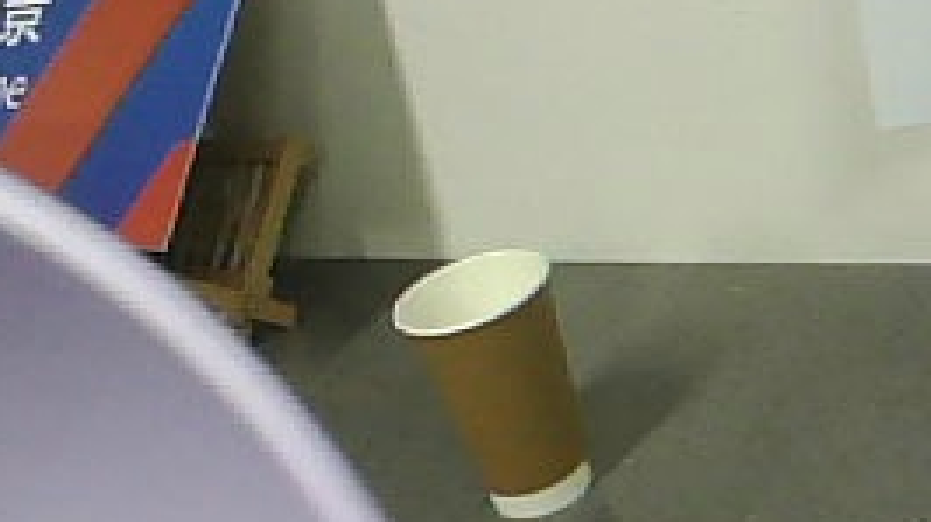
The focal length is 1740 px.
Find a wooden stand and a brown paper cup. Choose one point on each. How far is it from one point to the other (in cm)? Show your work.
Wooden stand: pixel (239, 194), depth: about 133.7 cm
Brown paper cup: pixel (481, 324), depth: about 89.6 cm
Gap in the image plane: about 23.9 cm
Depth gap = 133.7 - 89.6 = 44.1 cm
Distance = sqrt(gap in the image plane^2 + depth gap^2) = sqrt(23.9^2 + 44.1^2) = 50.2 cm
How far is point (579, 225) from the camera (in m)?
1.237
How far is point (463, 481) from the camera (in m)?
1.027
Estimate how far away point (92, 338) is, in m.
0.141
